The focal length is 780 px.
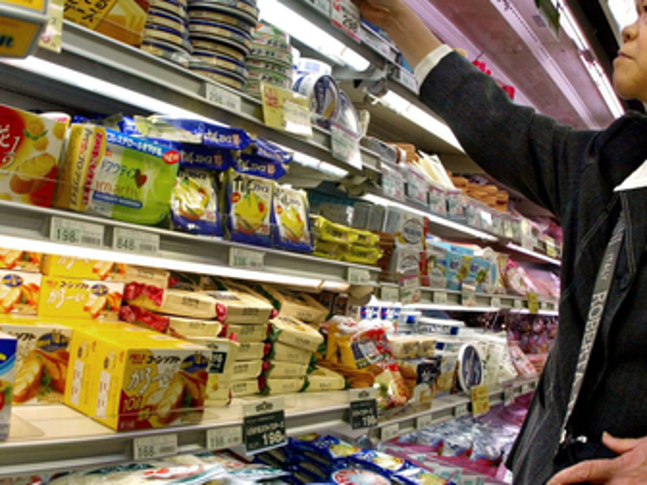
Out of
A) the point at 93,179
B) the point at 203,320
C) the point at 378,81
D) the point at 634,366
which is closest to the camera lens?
the point at 634,366

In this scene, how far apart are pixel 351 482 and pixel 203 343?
0.91m

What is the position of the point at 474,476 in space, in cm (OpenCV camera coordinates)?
(62, 96, 322)

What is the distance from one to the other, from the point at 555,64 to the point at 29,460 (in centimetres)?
333

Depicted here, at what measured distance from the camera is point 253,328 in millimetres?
2228

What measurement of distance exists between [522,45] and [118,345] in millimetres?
2685

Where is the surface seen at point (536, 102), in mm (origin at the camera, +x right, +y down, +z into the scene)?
(1260, -827, 4633)

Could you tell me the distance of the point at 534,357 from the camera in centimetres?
470

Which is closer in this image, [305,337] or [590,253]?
[590,253]

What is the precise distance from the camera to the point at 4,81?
202 centimetres

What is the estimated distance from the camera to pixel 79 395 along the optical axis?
5.71 feet

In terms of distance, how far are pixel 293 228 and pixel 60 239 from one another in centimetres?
89

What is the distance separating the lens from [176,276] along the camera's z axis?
2.47 meters

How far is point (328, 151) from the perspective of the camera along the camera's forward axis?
242cm

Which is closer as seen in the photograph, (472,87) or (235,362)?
(472,87)

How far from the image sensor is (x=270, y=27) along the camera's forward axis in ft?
7.28

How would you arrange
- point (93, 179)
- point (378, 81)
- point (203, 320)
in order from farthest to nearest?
point (378, 81) → point (203, 320) → point (93, 179)

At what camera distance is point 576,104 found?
15.0 ft

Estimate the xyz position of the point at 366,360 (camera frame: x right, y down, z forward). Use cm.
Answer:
(15, 40, 266)

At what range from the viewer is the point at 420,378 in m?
3.01

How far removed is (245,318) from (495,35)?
2.07 meters

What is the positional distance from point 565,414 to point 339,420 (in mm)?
1034

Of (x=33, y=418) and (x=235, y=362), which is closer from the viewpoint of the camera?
(x=33, y=418)
